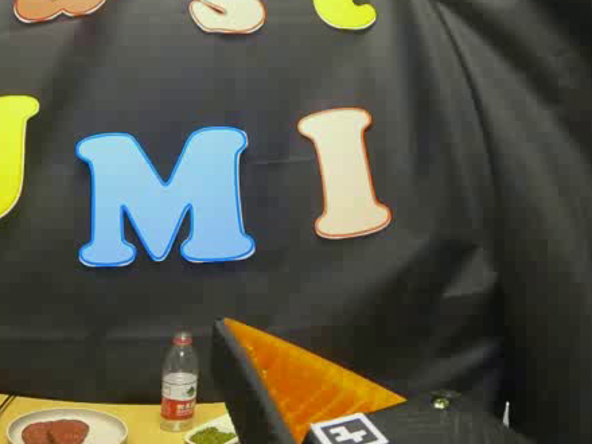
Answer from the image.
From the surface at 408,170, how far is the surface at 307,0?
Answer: Looks like 0.517 metres.
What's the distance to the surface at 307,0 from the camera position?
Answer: 0.958 metres from the camera.
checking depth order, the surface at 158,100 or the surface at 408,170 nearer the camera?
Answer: The surface at 158,100 is in front.
